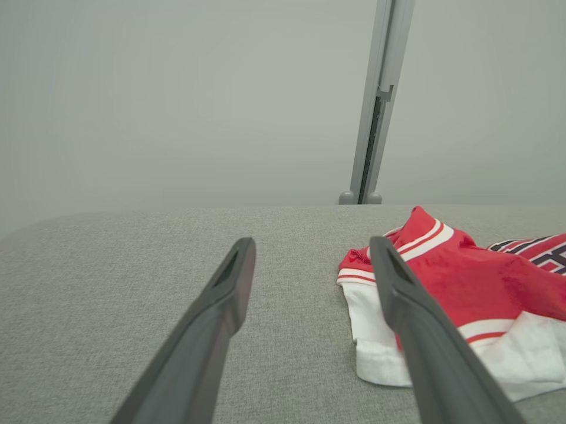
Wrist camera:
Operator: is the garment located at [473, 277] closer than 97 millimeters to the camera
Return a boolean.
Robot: False
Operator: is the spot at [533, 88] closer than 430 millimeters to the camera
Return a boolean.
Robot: False
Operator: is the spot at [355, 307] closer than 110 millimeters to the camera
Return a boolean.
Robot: False
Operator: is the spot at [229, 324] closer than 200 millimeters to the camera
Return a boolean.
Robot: True
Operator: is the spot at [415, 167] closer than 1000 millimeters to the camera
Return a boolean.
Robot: True
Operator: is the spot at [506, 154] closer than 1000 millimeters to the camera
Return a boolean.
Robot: True
